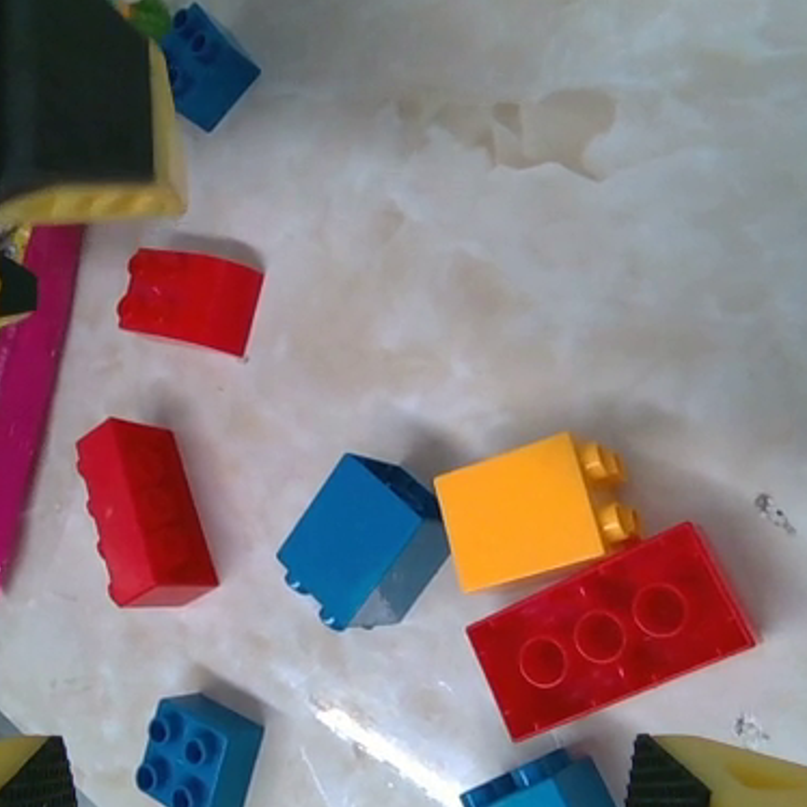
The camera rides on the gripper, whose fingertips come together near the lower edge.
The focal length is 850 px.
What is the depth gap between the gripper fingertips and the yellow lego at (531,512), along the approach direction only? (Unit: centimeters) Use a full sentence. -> The yellow lego at (531,512) lies ahead of the gripper tips, along the gripper axis, by 11 cm.
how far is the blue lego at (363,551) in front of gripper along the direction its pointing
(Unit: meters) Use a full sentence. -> In the pointing direction, the distance still to close between the jaws and the blue lego at (363,551) is 0.13 m.
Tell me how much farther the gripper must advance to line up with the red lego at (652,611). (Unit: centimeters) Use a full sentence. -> The fingertips would draw level with the red lego at (652,611) after a forward move of 10 cm.
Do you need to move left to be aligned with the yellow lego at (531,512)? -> no
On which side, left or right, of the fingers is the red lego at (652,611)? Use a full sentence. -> For alignment with the red lego at (652,611), the direction of travel is right.
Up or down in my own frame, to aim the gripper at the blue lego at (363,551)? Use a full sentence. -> In the gripper's own frame, the vertical direction toward the blue lego at (363,551) is down.
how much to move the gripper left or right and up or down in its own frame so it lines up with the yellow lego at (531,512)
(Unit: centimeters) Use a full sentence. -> The sideways and vertical offset from the gripper's axis to the yellow lego at (531,512) is 5 cm to the right and 3 cm down.
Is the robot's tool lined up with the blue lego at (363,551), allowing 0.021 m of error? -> no
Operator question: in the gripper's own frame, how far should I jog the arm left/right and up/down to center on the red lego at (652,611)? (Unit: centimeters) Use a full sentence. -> To line the gripper up with the red lego at (652,611) in its own frame, it should move 7 cm to the right and 5 cm down.
